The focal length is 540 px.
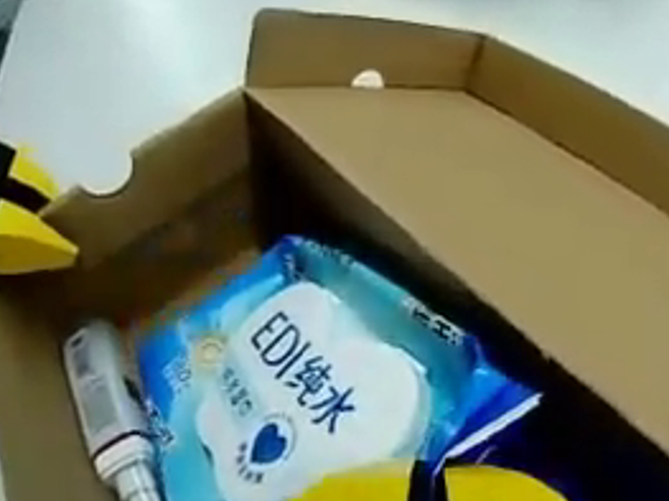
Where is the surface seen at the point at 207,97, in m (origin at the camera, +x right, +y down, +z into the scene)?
(-0.114, -0.130, 0.446)

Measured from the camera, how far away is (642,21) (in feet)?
1.24

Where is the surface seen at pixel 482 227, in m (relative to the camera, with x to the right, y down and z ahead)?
(0.048, -0.007, 0.171)

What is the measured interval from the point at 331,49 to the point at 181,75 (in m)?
0.28

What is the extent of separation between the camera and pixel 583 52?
363 mm

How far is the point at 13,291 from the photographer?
0.23m

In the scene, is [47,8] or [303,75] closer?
[303,75]

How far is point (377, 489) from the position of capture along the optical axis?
99 mm

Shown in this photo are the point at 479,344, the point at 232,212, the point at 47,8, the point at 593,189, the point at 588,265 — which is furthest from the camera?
the point at 47,8

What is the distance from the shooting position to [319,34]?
0.26 m

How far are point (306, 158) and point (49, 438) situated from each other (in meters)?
0.15

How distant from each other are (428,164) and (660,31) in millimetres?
318

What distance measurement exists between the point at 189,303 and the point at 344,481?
7.82 inches

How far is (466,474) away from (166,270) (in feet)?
0.70

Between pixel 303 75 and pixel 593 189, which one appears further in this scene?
pixel 303 75

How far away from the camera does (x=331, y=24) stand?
256mm

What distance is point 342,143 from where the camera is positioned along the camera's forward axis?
0.690 ft

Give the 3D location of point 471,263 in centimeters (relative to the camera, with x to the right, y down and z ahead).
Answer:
(3.9, 0.4, 15.1)

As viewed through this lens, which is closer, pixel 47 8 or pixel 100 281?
pixel 100 281

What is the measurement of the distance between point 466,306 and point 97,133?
42.5cm

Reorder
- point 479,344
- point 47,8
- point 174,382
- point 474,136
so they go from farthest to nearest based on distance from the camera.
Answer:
point 47,8
point 474,136
point 174,382
point 479,344

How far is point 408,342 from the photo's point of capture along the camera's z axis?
15.1 centimetres

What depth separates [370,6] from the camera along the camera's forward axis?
0.50 m
